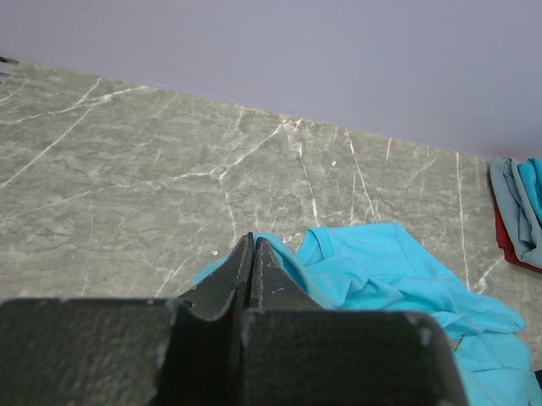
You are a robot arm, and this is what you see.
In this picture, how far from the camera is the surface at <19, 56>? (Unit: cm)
About 49.7 centimetres from the camera.
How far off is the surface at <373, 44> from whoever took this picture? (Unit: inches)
That's 18.6 inches.
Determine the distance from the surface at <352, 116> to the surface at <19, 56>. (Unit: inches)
roughly 21.1 inches
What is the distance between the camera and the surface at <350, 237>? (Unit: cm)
Looks like 47.7 centimetres.
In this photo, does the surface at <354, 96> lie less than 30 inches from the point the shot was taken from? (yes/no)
Yes
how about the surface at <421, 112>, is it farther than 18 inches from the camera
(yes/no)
Yes
